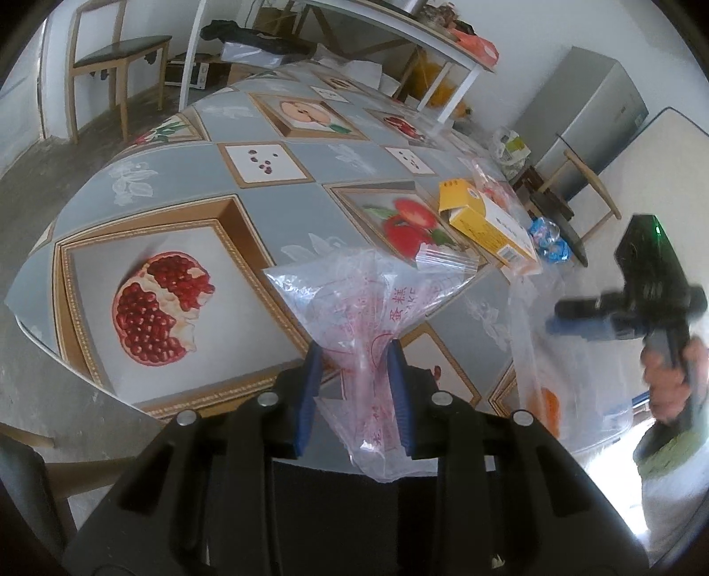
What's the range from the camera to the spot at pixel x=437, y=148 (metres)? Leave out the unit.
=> 0.431
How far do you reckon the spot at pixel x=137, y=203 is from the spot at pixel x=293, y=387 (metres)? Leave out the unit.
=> 0.151
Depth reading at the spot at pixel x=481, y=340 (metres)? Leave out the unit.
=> 0.190
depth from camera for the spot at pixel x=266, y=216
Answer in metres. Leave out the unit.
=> 0.168
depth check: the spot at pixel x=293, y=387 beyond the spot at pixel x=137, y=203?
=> no
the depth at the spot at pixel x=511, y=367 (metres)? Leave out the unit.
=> 0.187
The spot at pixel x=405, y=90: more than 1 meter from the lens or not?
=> yes
